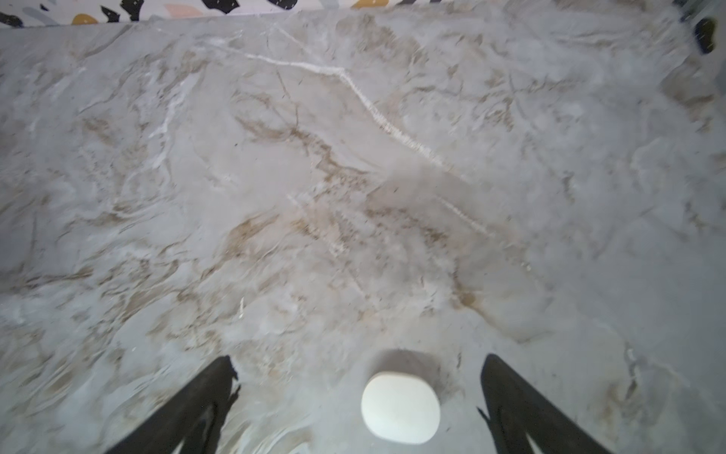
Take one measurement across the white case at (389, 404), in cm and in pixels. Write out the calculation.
Real size ≈ 6.0 cm
Endpoints: (361, 399), (440, 415)
Apparent size = √((440 − 361)² + (415 − 399)²) = 81 px
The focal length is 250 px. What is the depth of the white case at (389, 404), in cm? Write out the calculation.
Distance = focal length × real size / apparent size = 250 × 6.0 / 81 = 18.5 cm
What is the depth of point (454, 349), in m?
0.22
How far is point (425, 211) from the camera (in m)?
0.26
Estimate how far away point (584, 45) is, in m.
0.31
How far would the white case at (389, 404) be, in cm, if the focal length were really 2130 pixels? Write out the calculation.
Distance = focal length × real size / apparent size = 2130 × 6.0 / 81 = 157.8 cm
